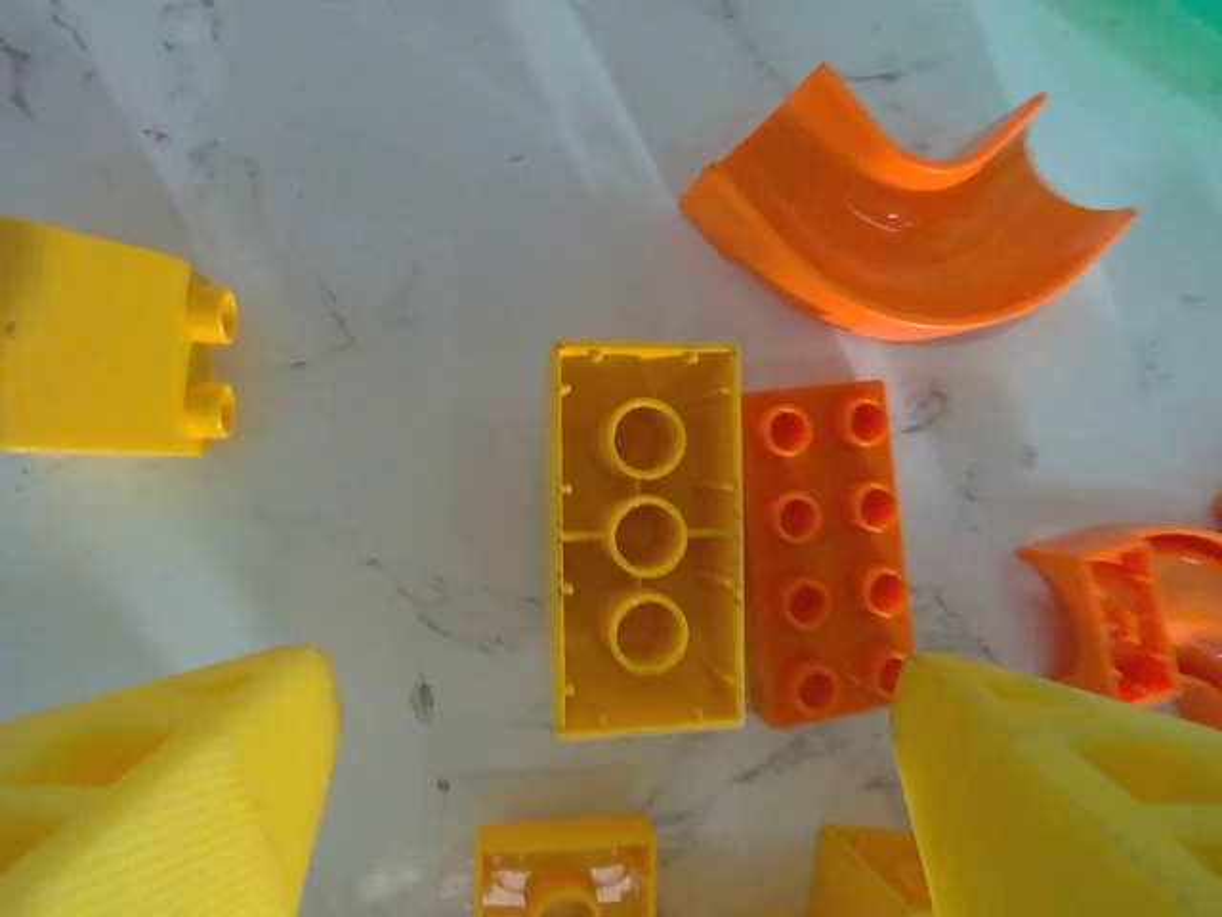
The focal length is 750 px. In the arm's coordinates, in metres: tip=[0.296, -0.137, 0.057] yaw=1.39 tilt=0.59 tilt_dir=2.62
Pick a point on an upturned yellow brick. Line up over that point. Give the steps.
Upturned yellow brick: at (646, 539)
Going straight down, the gripper lands at: (579, 641)
Offset right in the picture ≈ 0.012 m
Offset up in the picture ≈ 0.016 m
Picture right, in the arm's axes = (cos(yaw), sin(yaw)) = (cos(1.39), sin(1.39)) = (0.180, 0.984)
Picture up, in the arm's axes = (-sin(yaw), cos(yaw)) = (-0.984, 0.180)
Move = offset right · picture right + offset up · picture up = 0.012 · (0.180, 0.984) + 0.016 · (-0.984, 0.180) = (-0.014, 0.015) m
Target = tip + move = (0.296, -0.137) + (-0.014, 0.015) = (0.282, -0.122) m
Distance to move = √((-0.014)² + 0.015²) = 0.021 m
Lined up before the move (within 0.02 m)? 0.021 ≥ 0.02, so no
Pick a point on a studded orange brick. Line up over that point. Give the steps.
Studded orange brick: at (823, 551)
Going straight down, the gripper lands at: (579, 641)
Offset right in the picture ≈ 0.047 m
Offset up in the picture ≈ 0.014 m
Picture right, in the arm's axes = (cos(yaw), sin(yaw)) = (cos(1.39), sin(1.39)) = (0.180, 0.984)
Picture up, in the arm's axes = (-sin(yaw), cos(yaw)) = (-0.984, 0.180)
Move = offset right · picture right + offset up · picture up = 0.047 · (0.180, 0.984) + 0.014 · (-0.984, 0.180) = (-0.005, 0.049) m
Target = tip + move = (0.296, -0.137) + (-0.005, 0.049) = (0.291, -0.088) m
Distance to move = √((-0.005)² + 0.049²) = 0.049 m
Lined up before the move (within 0.02 m)? 0.049 ≥ 0.02, so no
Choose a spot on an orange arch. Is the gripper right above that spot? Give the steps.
Orange arch: at (898, 230)
Going straight down, the gripper lands at: (579, 641)
Offset right in the picture ≈ 0.062 m
Offset up in the picture ≈ 0.074 m
Picture right, in the arm's axes = (cos(yaw), sin(yaw)) = (cos(1.39), sin(1.39)) = (0.180, 0.984)
Picture up, in the arm's axes = (-sin(yaw), cos(yaw)) = (-0.984, 0.180)
Move = offset right · picture right + offset up · picture up = 0.062 · (0.180, 0.984) + 0.074 · (-0.984, 0.180) = (-0.062, 0.074) m
Target = tip + move = (0.296, -0.137) + (-0.062, 0.074) = (0.234, -0.063) m
Distance to move = √((-0.062)² + 0.074²) = 0.097 m
Lined up (within 0.02 m)? 0.097 ≥ 0.02, so no
